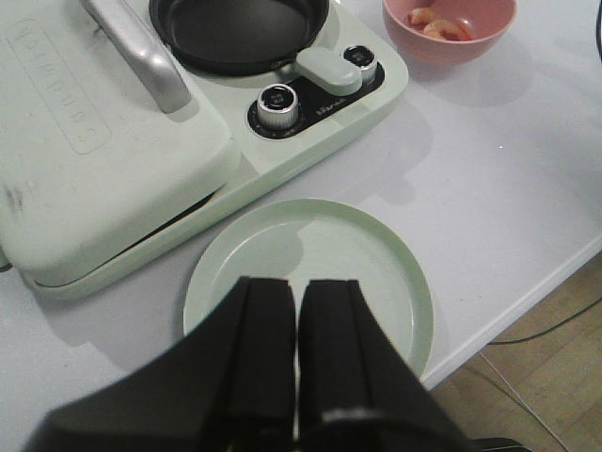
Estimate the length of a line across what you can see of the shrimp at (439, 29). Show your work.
Actual size ≈ 4.4 cm
Endpoints: (423, 29), (463, 29)
Apparent size = 463 − 423 = 40 px
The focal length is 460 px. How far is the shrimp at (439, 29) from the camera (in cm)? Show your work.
Distance from the camera = focal length × actual size / apparent size = 460 × 4.4 / 40 = 50.6 cm
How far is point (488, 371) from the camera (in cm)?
110.4
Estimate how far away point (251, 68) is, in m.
0.40
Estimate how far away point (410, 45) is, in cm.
45.9
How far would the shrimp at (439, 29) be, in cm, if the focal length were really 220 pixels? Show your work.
Distance from the camera = focal length × actual size / apparent size = 220 × 4.4 / 40 = 24.2 cm
